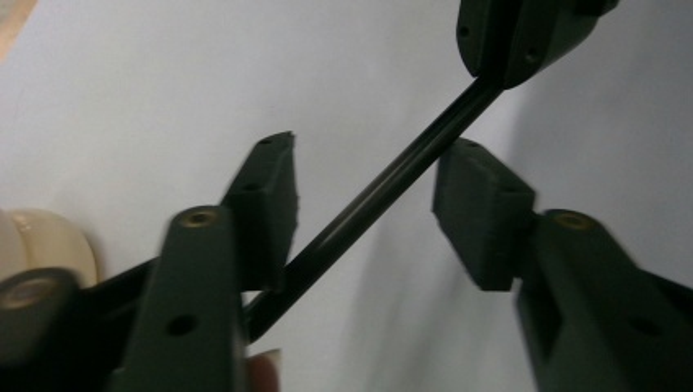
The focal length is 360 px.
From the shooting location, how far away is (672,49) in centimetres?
13.0

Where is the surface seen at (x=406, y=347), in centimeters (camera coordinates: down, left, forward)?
(5.6, -2.2, 13.1)

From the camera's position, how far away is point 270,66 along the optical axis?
19.1 cm

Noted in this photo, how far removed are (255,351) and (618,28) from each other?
0.196 meters

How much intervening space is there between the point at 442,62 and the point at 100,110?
8.47 inches

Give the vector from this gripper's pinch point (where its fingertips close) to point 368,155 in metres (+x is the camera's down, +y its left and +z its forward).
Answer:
(-0.013, -0.005, 0.050)

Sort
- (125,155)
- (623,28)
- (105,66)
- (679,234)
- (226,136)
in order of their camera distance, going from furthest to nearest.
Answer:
(105,66) → (125,155) → (226,136) → (623,28) → (679,234)

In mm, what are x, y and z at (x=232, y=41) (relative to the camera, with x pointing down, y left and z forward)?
(-90, 66, 206)

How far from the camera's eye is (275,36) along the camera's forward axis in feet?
0.644

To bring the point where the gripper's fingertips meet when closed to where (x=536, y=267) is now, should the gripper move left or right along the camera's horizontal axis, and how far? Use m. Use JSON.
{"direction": "right", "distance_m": 0.030}

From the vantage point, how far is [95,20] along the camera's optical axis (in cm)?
26.3

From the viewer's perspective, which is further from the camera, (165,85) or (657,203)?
(165,85)

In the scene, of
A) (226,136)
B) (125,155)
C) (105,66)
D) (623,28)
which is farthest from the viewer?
(105,66)

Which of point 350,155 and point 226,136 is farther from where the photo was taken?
point 226,136

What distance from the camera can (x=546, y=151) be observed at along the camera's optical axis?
0.134m

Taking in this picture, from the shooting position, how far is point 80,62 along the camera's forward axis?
0.253 m

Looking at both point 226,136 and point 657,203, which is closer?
point 657,203

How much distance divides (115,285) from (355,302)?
0.092 meters

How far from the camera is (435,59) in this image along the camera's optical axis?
160mm

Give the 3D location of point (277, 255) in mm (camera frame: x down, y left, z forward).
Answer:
(13, 15, 78)

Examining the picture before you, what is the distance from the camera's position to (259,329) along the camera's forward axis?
81 millimetres

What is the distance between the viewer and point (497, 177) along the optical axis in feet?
0.227

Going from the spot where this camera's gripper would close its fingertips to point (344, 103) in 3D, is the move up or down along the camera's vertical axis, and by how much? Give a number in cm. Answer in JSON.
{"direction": "up", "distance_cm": 4.0}

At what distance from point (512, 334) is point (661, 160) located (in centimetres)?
7.8

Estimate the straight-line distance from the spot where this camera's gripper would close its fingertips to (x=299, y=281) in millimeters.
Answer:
39

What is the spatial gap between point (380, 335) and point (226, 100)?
5.71 inches
